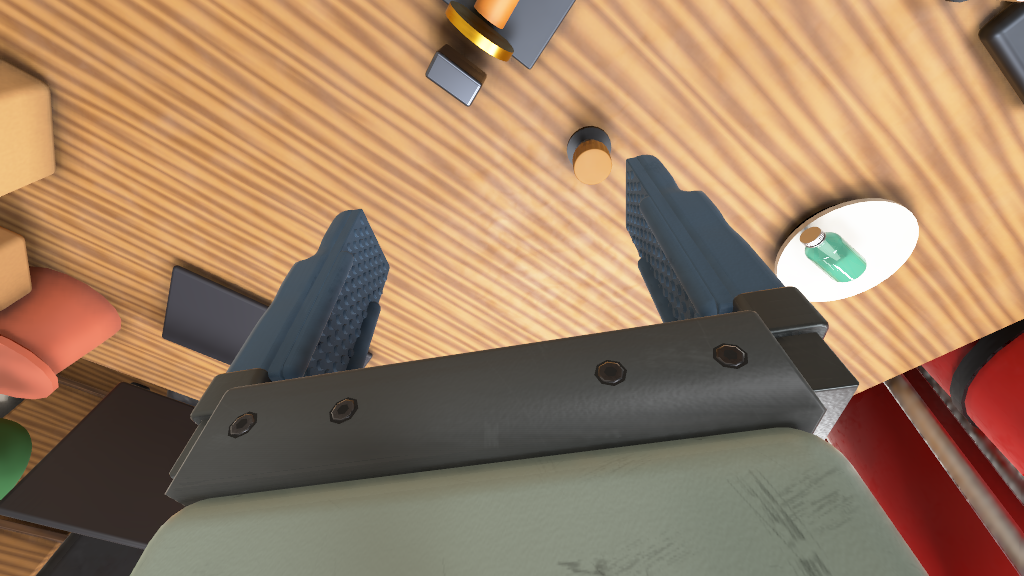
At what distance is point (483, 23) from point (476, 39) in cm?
5.5

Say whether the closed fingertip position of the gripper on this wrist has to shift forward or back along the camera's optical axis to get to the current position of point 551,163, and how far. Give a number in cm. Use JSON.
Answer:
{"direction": "forward", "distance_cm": 38.4}

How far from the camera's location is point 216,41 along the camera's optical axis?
1.541 ft

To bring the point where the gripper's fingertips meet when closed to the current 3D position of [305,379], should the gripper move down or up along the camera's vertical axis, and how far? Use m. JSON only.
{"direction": "down", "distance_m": 0.043}

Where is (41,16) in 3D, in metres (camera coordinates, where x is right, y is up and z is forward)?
(-0.544, 0.314, 0.466)

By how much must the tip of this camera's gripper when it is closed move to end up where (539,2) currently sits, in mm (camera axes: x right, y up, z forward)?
(34, 268, 265)

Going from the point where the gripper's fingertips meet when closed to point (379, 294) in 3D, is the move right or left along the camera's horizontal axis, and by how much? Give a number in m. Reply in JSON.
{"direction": "left", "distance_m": 0.044}

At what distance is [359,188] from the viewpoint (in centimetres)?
57.7

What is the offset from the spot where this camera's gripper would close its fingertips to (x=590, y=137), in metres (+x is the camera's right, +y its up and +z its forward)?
(0.104, 0.162, 0.353)

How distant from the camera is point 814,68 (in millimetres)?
446

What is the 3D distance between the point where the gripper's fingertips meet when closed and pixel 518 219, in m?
0.447

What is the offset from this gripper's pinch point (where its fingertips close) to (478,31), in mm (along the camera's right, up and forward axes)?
(-27, 217, 231)

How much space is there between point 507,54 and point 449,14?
0.212ft

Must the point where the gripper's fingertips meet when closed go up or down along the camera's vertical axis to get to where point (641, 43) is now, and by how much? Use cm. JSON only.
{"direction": "up", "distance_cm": 24.2}

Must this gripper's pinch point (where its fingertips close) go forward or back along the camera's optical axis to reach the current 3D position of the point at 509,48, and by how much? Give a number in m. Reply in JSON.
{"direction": "forward", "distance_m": 0.267}

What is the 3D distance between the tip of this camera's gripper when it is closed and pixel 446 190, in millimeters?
442

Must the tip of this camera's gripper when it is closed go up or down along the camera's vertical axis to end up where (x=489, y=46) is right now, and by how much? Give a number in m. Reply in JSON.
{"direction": "up", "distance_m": 0.207}

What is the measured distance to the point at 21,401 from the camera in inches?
60.16

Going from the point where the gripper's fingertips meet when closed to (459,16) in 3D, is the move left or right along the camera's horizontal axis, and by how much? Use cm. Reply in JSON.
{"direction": "left", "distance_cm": 4.4}
